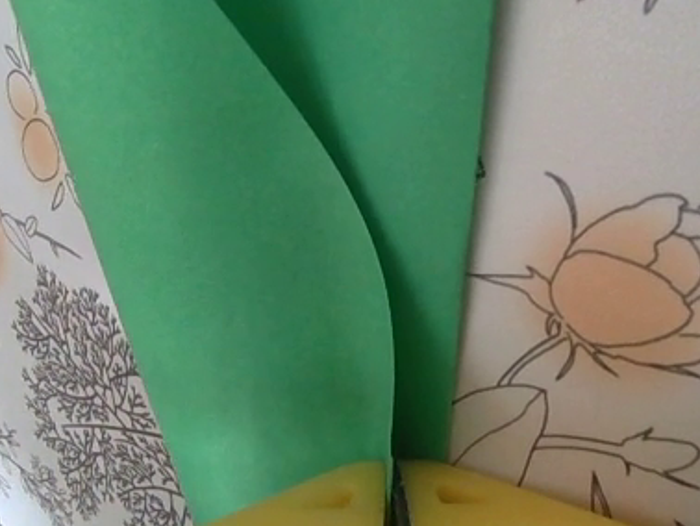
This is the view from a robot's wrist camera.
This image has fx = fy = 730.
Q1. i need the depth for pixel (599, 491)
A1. roughly 7.6 centimeters

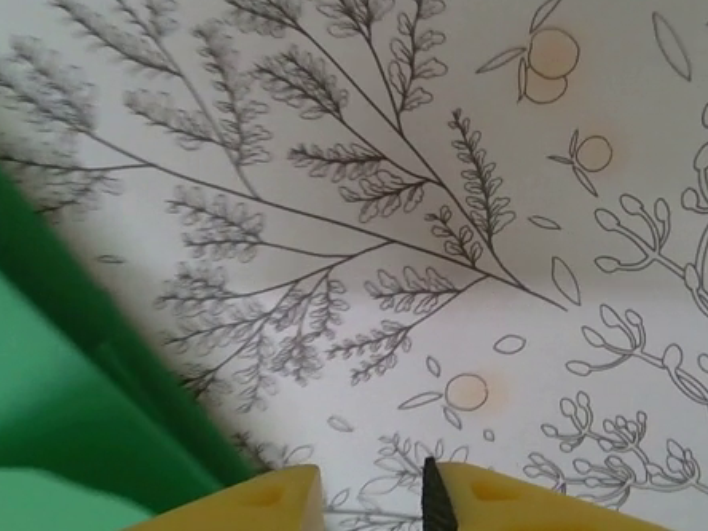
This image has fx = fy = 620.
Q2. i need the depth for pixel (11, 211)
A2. roughly 12.1 centimeters

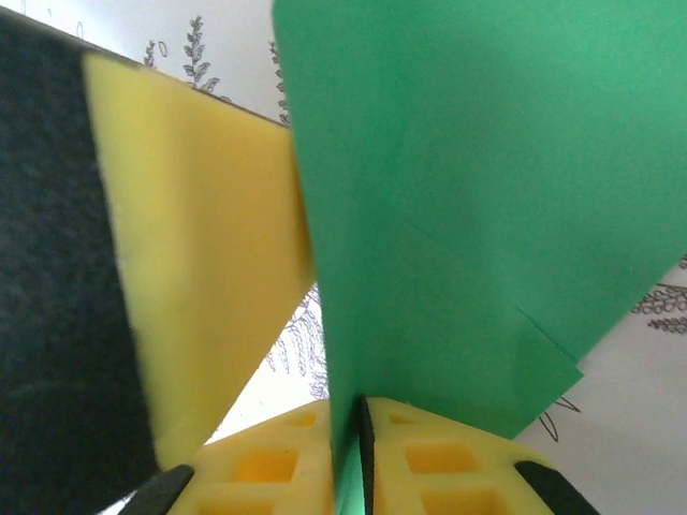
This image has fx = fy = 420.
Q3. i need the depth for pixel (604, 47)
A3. roughly 6.8 centimeters

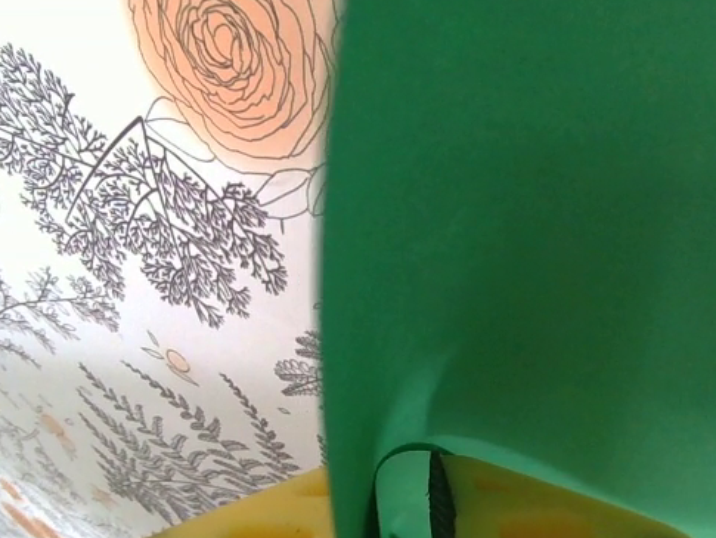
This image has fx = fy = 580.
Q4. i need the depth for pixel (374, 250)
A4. roughly 7.9 centimeters

